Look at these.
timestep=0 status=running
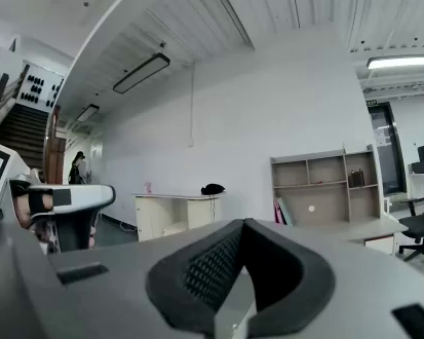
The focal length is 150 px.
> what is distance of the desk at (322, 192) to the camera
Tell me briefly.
1.14 m or so.
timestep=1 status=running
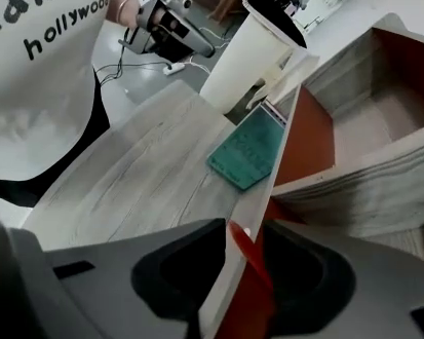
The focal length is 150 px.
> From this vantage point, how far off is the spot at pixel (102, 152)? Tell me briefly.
It's about 0.41 m away.
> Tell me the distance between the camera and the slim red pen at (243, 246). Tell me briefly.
The slim red pen at (243, 246) sits about 0.12 m away.
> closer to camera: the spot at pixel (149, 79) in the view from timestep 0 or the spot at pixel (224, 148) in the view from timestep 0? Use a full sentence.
It looks like the spot at pixel (224, 148) in the view from timestep 0 is nearer.
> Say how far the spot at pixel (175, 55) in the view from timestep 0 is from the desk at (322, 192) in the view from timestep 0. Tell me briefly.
About 2.53 m.
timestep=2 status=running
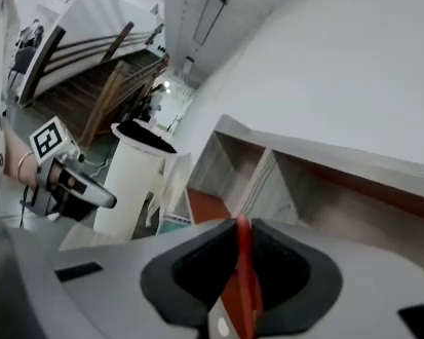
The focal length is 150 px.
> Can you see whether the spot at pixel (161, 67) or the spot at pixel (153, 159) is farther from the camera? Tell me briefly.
The spot at pixel (161, 67), I'd say.
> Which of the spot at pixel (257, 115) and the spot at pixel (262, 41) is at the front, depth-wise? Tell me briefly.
The spot at pixel (257, 115) is nearer the lens.
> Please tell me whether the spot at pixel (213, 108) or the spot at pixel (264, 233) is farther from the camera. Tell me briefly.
The spot at pixel (213, 108) sits farther back.
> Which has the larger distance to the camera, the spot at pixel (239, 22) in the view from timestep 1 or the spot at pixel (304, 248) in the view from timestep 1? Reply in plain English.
The spot at pixel (239, 22) in the view from timestep 1, I'd say.
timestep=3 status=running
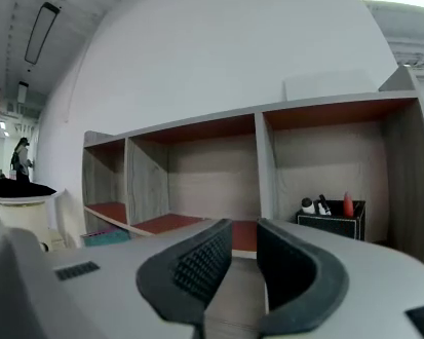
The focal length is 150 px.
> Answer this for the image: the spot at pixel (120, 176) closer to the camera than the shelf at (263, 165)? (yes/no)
no
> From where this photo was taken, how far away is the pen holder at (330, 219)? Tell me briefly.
Looks like 0.16 m.
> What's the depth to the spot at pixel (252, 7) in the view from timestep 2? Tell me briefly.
About 1.23 m from the camera.
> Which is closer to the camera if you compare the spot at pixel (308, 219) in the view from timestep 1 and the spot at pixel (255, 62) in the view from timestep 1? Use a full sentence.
Pretty sure it's the spot at pixel (308, 219) in the view from timestep 1.
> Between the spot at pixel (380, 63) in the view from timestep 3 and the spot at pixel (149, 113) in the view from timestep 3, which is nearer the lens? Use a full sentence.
That would be the spot at pixel (380, 63) in the view from timestep 3.
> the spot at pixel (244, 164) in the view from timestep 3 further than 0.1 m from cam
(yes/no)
yes
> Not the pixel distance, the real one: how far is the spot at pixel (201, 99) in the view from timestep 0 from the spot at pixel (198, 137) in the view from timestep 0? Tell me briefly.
Just about 0.52 m.
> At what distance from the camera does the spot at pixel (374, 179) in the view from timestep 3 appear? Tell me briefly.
About 0.21 m from the camera.
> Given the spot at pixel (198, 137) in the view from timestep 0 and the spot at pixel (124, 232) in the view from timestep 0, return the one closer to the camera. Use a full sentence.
It looks like the spot at pixel (198, 137) in the view from timestep 0 is nearer.
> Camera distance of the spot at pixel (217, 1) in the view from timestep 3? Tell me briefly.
Approximately 0.39 m.
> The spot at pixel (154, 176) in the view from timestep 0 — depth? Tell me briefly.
I'd estimate 2.32 m.
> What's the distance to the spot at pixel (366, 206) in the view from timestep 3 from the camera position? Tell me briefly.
I'd say 0.22 m.
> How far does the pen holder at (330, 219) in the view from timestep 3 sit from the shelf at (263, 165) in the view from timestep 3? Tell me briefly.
Around 0.11 m, point to point.
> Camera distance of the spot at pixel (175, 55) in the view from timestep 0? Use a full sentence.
The camera is 1.91 m from the spot at pixel (175, 55) in the view from timestep 0.
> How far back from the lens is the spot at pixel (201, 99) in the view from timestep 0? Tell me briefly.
Around 1.90 m.
